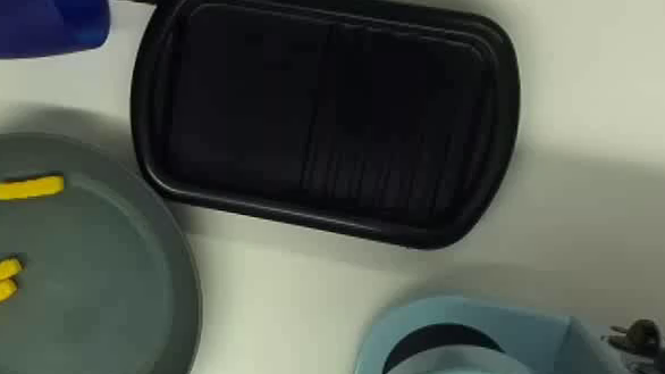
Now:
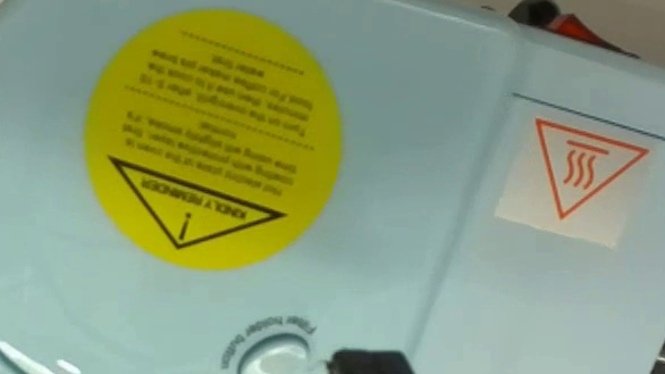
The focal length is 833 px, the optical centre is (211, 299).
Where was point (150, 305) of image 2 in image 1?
out of view
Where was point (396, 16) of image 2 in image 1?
out of view
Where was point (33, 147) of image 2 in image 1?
out of view
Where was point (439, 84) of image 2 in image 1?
out of view
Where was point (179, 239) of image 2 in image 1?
out of view
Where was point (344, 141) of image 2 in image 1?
out of view
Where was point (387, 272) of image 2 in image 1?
out of view
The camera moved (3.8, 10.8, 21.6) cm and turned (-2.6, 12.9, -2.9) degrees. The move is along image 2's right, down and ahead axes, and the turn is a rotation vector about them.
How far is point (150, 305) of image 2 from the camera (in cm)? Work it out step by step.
Match in image 1: out of view, so can't triangulate
Depth by eye ≈ 21.7 cm
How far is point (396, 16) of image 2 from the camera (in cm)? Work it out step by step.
Match in image 1: out of view, so can't triangulate
Depth by eye ≈ 20.1 cm
